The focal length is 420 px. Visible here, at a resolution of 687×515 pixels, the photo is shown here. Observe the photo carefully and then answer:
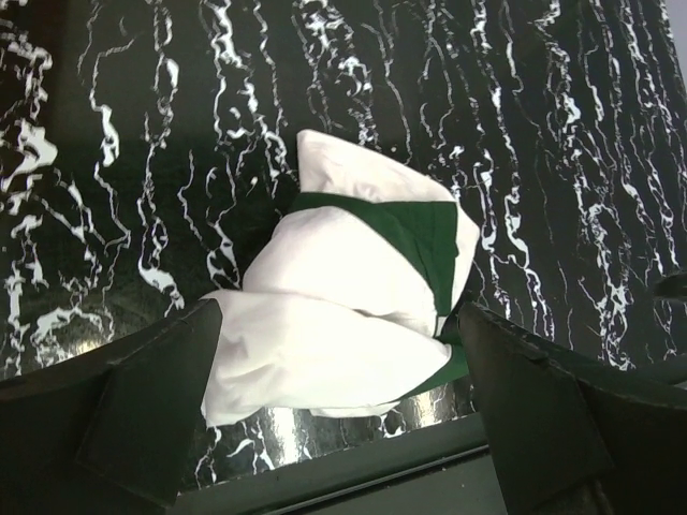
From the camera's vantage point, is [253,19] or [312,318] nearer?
[312,318]

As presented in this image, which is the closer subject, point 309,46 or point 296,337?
point 296,337

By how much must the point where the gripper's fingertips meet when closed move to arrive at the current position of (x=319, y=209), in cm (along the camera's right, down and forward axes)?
(-1.7, -5.7, 15.9)

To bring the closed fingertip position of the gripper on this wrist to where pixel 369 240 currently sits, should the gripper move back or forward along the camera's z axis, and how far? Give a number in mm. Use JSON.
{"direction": "forward", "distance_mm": 157}

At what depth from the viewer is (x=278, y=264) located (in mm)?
292

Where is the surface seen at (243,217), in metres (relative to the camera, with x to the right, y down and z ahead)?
(-0.093, -0.040, 0.381)

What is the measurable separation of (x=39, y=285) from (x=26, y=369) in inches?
2.46

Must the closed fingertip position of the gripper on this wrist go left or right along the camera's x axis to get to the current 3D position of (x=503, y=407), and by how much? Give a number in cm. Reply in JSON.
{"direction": "right", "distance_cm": 4.5}

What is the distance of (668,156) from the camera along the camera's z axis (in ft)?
2.012

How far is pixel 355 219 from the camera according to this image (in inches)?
12.00

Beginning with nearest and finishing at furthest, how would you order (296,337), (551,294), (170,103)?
1. (296,337)
2. (170,103)
3. (551,294)

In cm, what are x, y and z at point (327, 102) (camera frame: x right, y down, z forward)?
(-1.8, -16.4, 42.9)

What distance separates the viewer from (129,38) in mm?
369

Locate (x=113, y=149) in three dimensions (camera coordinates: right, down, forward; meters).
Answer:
(-0.196, -0.095, 0.351)

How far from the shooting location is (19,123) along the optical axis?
33.0cm

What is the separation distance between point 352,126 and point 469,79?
0.572 ft

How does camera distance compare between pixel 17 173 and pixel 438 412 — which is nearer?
pixel 17 173

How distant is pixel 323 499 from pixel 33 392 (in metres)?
0.358

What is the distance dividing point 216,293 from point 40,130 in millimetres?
210

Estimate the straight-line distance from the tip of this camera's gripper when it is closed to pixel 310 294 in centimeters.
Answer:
14.8

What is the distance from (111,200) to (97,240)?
3.6 cm

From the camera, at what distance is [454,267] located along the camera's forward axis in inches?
16.03

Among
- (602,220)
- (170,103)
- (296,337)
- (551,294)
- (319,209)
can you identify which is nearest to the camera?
(296,337)

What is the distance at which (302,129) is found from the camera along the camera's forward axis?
0.415m

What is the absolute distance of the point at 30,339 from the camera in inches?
12.26

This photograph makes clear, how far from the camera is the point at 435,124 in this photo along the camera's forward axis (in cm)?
47.2

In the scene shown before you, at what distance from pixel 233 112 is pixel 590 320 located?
1.561 feet
